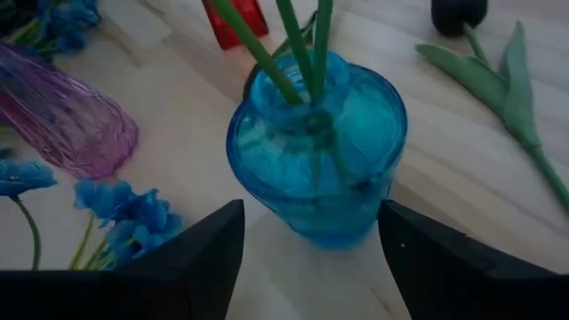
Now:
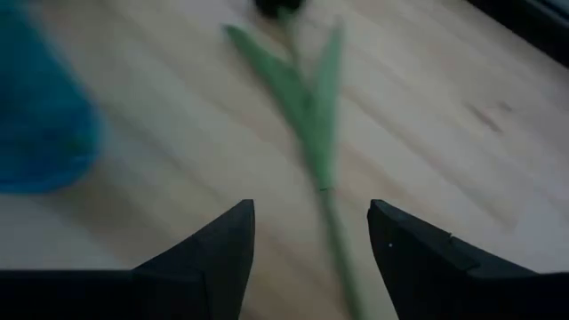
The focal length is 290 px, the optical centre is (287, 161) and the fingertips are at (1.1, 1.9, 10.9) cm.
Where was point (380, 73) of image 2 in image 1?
out of view
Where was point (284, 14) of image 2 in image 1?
[468, 29]
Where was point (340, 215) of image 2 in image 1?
[551, 163]
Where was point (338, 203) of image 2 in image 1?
[548, 157]
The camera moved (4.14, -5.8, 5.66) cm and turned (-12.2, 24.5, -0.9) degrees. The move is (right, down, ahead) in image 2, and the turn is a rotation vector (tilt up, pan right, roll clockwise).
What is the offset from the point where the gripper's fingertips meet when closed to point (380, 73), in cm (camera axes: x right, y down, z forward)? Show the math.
Same point in image 1: out of view, so can't triangulate
Depth by eye: about 17.0 cm
Right of the camera = (x - centre x) * depth / focal length = (380 - 287) * 17.0 / 290 = 5.5 cm
Down from the camera = (y - centre y) * depth / focal length = (73 - 161) * 17.0 / 290 = -5.2 cm
From the fingertips = (right, down, depth) - fingertips = (5.5, -5.2, 17.0) - (1.1, 1.9, 10.9) = (4.4, -7.1, 6.1) cm
Between the fingers? no
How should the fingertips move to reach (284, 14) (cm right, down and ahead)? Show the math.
Same point in image 1: (468, 29)
Lens distortion: small
With the camera's turn undone = (468, 29) rotated by (12.2, -24.5, 0.9) degrees = (338, -24)
Disparity in x = 338 - 284 = 54 px
Pixels from centre = 338 - 287 = 51 px
Depth = (focal length * move right - pixels from centre * move ahead) / disparity = (290 * 4.14 - 51 * 5.66) / 54 = (1200.6 - 288.66) / 54 = 911.94 / 54 = 16.9 cm
Right of the camera = (x - centre x) * depth / focal length = (284 - 287) * 16.9 / 290 = -0.2 cm
Down from the camera = (y - centre y) * depth / focal length = (14 - 161) * 16.9 / 290 = -8.6 cm
From the fingertips = (right, down, depth) - fingertips = (-0.2, -8.6, 16.9) - (1.1, 1.9, 10.9) = (-1.3, -10.5, 6.0) cm
Between the fingers? no
